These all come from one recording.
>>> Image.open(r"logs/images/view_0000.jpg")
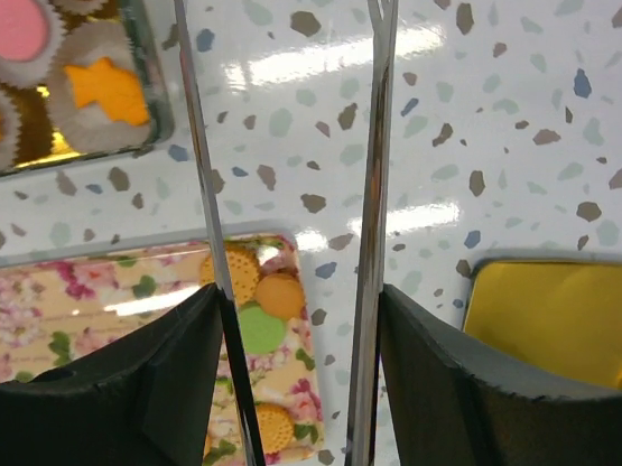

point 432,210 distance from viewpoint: 350 mm
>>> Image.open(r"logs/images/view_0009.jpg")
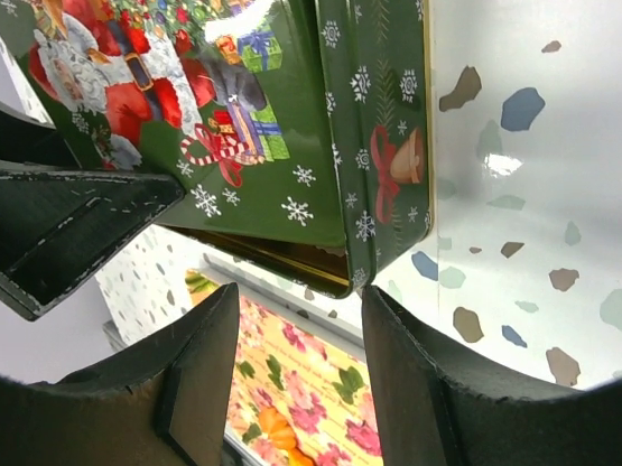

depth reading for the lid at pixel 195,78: 157 mm
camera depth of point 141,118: 189 mm
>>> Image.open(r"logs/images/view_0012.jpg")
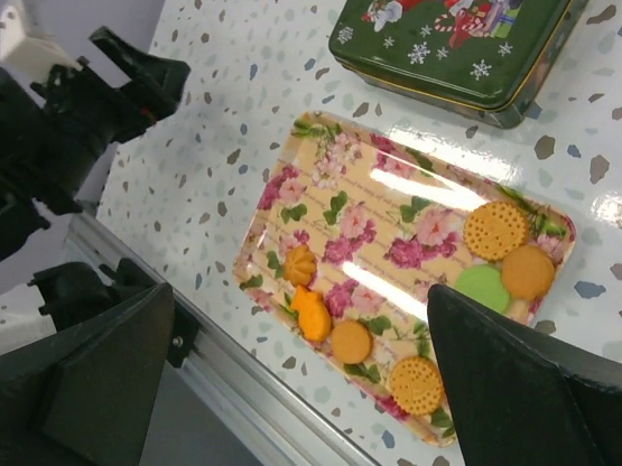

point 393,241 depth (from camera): 408 mm
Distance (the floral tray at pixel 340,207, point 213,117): 247 mm
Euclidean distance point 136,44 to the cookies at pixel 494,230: 658 mm
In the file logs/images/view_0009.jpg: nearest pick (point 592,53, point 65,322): point 592,53
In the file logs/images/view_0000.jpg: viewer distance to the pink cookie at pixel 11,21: 280 mm
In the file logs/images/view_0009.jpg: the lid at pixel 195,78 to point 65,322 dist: 708 mm
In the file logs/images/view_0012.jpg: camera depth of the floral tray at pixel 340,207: 446 mm
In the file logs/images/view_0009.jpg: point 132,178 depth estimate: 194 mm
